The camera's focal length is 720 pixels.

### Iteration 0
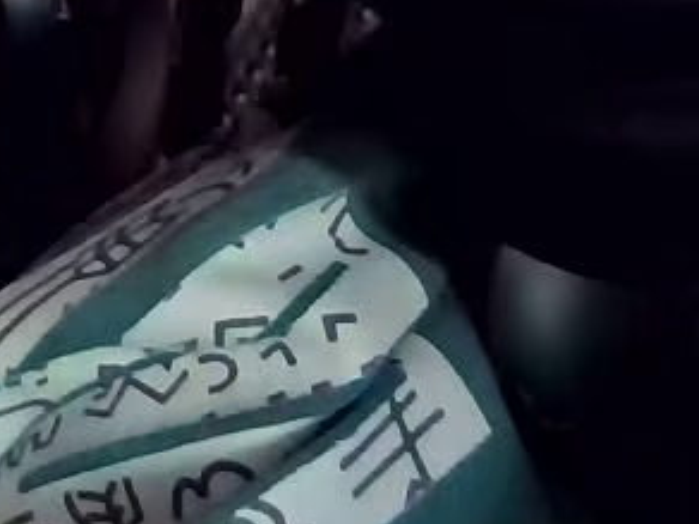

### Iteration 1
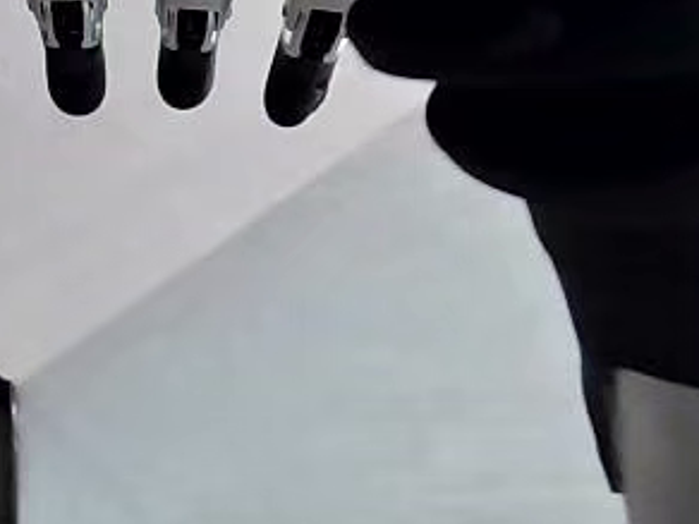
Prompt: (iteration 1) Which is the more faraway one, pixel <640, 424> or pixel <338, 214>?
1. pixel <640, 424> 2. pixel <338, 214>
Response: 2.


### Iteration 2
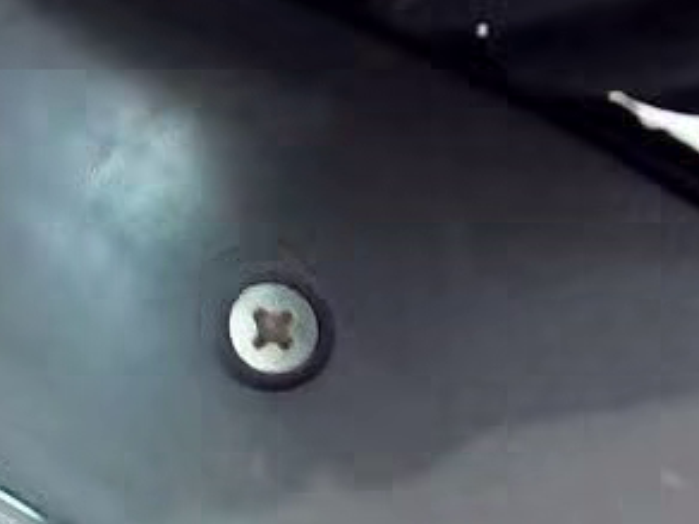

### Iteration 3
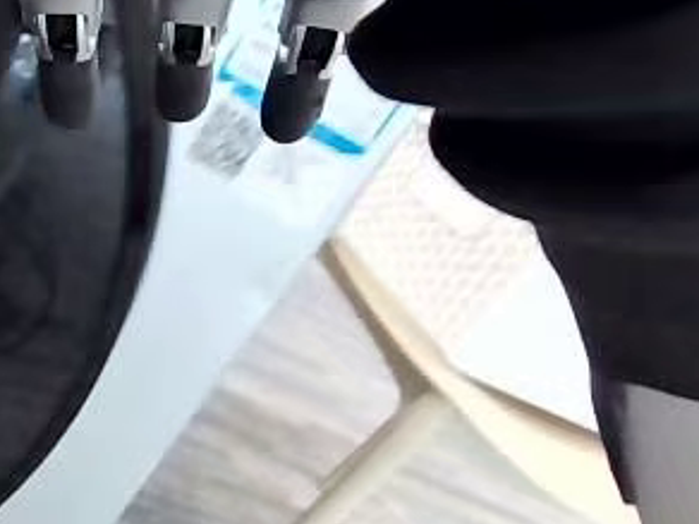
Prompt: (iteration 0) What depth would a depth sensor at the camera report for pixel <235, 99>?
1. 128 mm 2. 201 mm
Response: 1.

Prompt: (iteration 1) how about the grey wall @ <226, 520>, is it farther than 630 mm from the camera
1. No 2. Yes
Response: 2.

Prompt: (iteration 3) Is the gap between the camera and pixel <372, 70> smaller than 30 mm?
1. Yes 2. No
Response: 2.

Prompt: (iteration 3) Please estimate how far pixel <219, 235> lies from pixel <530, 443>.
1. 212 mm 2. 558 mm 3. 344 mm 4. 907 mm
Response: 3.

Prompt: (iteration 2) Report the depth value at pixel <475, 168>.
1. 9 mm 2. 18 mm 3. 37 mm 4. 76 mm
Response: 4.

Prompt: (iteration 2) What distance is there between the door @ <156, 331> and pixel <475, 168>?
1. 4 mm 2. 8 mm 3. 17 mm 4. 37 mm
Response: 4.

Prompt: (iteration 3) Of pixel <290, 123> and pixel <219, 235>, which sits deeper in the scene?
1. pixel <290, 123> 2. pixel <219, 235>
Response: 2.

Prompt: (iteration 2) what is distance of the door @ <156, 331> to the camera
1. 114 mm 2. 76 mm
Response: 2.

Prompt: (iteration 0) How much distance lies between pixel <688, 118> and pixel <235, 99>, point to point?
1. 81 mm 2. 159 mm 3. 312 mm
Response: 1.

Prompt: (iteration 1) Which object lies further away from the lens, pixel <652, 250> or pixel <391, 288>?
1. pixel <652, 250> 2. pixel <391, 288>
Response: 2.

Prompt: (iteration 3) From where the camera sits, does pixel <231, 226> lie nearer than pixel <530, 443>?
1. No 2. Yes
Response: 2.

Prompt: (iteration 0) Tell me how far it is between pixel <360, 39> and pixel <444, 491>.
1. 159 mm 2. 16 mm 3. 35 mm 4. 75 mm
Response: 4.

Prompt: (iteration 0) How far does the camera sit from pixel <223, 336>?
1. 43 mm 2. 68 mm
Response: 2.

